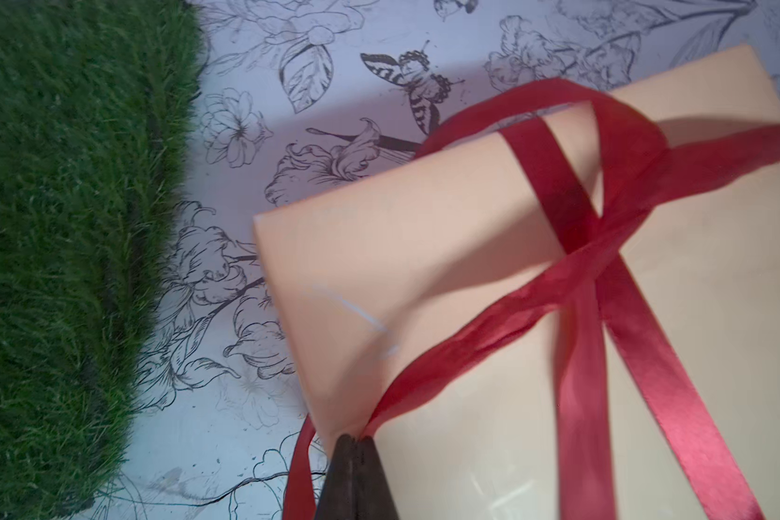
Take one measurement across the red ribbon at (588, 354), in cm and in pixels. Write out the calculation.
Real size: about 14.6 cm
Opposite edges: (560, 510), (634, 110)
Size in the image = sqrt((634 - 560)^2 + (510 - 110)^2) = 407 px
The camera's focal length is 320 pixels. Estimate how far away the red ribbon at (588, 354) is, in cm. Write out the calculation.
Depth = focal length * real size / size in the image = 320 * 14.6 / 407 = 11.5 cm
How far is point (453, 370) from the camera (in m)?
0.11
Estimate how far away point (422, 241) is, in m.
0.12
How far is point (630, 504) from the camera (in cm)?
10.4
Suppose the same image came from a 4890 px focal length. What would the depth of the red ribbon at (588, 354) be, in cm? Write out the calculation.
Depth = focal length * real size / size in the image = 4890 * 14.6 / 407 = 175.4 cm
